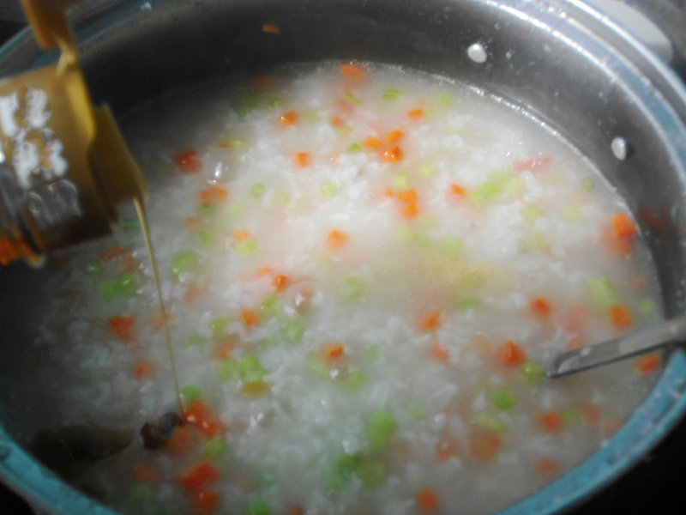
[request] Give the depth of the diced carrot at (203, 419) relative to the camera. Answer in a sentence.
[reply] The diced carrot at (203, 419) sits about 32.6 cm away.
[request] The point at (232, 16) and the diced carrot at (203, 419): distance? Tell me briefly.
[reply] 15.5 cm or so.
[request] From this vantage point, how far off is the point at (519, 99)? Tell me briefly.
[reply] Looks like 40.0 cm.
